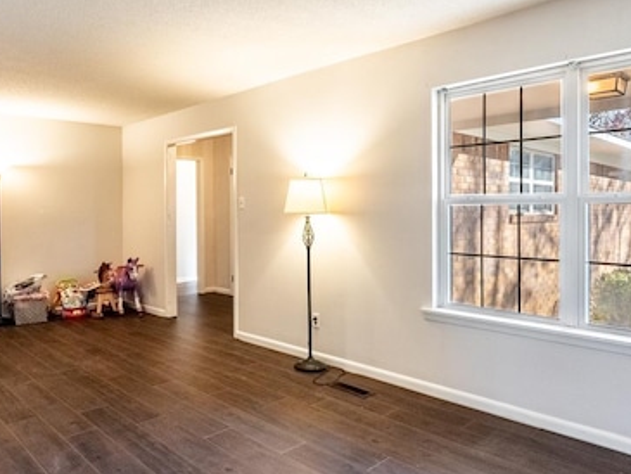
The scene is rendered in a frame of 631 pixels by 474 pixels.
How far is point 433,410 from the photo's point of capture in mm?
3305

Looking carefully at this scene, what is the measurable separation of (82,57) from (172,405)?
8.70 ft

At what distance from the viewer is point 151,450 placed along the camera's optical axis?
2592mm

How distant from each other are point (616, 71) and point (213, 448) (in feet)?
9.95

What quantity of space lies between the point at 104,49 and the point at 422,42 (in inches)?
89.7

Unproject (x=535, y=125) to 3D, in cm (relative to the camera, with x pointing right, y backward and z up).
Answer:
(134, -322, 70)

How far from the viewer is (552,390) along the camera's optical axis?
3.08 metres

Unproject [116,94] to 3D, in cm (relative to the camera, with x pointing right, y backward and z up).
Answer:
(-200, -462, 143)

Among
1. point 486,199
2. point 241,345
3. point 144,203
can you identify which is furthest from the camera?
point 144,203

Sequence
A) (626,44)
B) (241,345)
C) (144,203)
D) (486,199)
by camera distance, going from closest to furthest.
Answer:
(626,44) < (486,199) < (241,345) < (144,203)

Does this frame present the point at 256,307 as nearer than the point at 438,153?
No

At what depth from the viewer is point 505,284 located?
339 cm

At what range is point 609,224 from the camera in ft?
9.83

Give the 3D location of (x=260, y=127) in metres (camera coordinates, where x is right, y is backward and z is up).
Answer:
(-0.55, -4.59, 1.05)

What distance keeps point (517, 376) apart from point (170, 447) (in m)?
2.10

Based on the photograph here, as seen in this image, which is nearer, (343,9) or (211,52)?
(343,9)

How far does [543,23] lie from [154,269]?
4791mm

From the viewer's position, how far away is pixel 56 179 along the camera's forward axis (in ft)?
19.2

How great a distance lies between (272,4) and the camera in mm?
2769

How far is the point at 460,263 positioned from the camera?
140 inches

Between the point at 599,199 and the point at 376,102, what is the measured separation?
5.19ft

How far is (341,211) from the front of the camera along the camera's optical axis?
400cm

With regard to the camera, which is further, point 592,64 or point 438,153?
point 438,153
